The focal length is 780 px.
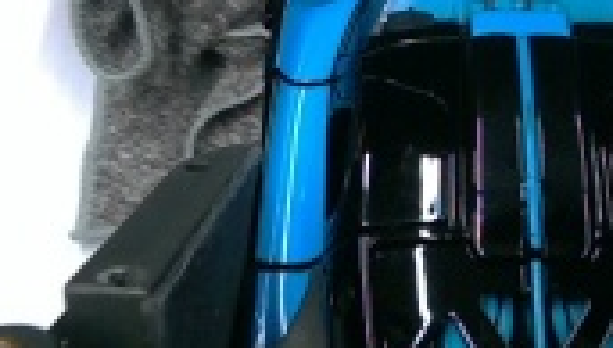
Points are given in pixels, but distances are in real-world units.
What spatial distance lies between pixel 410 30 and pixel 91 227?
254mm

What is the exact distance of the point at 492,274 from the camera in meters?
0.077

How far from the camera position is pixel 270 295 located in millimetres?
84

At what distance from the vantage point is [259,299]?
84 mm

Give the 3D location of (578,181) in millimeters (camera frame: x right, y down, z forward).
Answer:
(29, 1, 79)

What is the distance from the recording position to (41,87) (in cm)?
35.7

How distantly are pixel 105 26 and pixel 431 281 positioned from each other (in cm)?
26.3

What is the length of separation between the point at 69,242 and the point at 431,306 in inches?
10.62

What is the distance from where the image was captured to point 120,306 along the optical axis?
6.8 cm

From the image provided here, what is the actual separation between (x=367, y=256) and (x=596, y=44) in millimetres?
36

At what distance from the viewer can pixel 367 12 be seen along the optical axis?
0.303 feet

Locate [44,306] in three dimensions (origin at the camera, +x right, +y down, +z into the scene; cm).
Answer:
(-9.7, 5.0, 31.7)

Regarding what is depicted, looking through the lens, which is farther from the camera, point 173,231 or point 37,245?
point 37,245

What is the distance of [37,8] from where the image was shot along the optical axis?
14.76 inches

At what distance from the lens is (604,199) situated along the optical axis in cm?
7.9

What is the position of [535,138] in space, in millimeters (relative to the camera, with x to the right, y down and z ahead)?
(25, -4, 80)

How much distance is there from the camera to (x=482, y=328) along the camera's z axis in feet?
0.250

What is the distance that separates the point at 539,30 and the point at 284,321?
42 mm
